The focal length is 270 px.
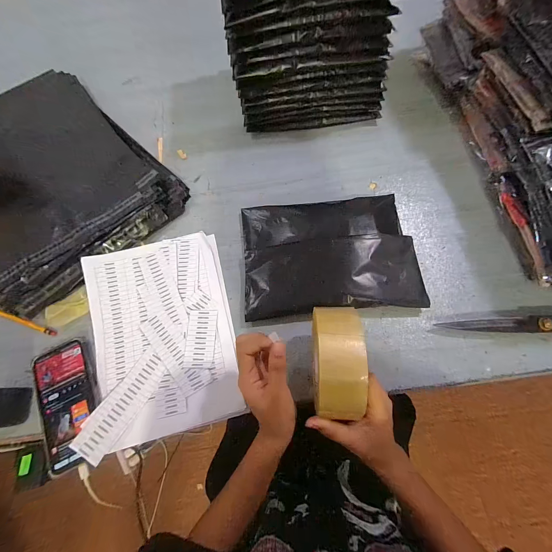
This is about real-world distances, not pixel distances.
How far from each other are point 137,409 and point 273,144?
20.76 inches

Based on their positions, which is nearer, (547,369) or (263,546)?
(263,546)

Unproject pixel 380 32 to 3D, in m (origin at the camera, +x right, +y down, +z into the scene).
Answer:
(0.170, -0.398, 0.438)

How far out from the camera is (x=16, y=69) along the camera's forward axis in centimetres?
124.4

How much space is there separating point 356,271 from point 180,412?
329 mm

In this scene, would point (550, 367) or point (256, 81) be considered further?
point (256, 81)

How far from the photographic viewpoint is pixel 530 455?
92.6cm

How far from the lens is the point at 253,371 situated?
0.938 ft

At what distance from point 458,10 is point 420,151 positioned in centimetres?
26.3

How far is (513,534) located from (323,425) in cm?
110.0

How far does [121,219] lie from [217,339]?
0.27m

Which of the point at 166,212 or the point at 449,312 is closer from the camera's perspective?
the point at 449,312

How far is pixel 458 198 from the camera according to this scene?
0.49m

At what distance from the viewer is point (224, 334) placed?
418 millimetres

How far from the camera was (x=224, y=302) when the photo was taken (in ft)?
1.43

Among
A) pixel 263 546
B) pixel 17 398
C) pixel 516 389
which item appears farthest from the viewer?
pixel 516 389

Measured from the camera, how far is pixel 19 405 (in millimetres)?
424

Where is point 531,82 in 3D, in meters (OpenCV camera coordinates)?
(0.374, -0.283, 0.391)

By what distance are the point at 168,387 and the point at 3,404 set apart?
0.811 ft

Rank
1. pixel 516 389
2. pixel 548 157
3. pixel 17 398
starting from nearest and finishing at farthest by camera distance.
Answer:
pixel 548 157
pixel 17 398
pixel 516 389

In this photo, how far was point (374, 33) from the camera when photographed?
0.44m

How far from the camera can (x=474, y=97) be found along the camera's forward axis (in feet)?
1.62

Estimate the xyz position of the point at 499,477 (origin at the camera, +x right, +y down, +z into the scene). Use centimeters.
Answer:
(76.2, 68.7, 91.3)
